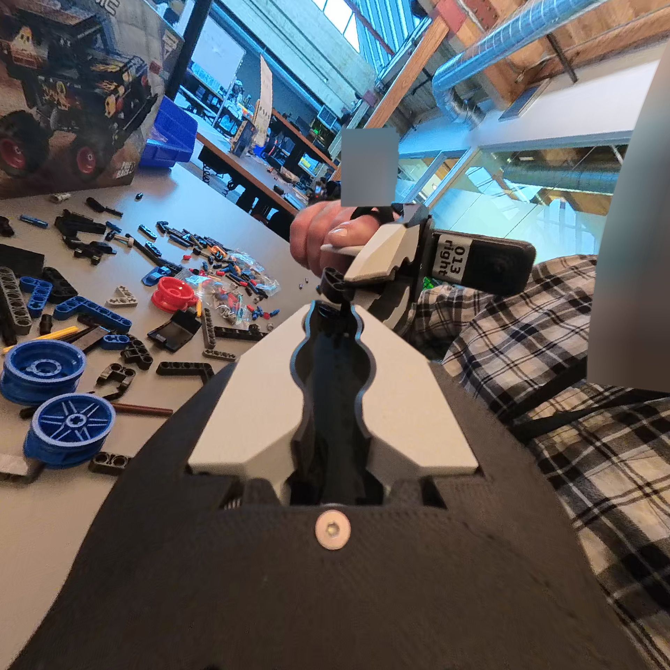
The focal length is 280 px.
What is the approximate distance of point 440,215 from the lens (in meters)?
4.09

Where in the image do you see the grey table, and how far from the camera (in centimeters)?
(224, 221), 54.1 centimeters

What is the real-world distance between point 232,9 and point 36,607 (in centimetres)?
759.1

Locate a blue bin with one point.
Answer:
[170,139]

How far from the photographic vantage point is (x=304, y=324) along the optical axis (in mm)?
113

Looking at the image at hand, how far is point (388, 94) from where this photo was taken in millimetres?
3393

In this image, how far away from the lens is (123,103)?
299 mm

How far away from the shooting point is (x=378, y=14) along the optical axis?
14.801ft

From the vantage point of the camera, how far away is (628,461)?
19.9 centimetres

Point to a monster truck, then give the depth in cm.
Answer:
(68, 94), 23.5 cm

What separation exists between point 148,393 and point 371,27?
690.5 centimetres

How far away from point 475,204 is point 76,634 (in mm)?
4041

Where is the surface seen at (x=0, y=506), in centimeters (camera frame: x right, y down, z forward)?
(-13.8, 7.1, 11.6)

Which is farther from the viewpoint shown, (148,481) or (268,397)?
(268,397)

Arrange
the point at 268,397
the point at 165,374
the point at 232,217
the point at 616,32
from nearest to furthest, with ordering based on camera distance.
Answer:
1. the point at 268,397
2. the point at 165,374
3. the point at 232,217
4. the point at 616,32

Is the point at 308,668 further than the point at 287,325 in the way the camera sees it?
No

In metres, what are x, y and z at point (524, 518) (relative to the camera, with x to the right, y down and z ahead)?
(0.037, 0.035, 0.054)

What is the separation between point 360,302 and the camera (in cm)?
18.7

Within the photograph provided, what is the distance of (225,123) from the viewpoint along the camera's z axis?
4.50 metres

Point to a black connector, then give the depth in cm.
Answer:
[333,281], 14.6 cm
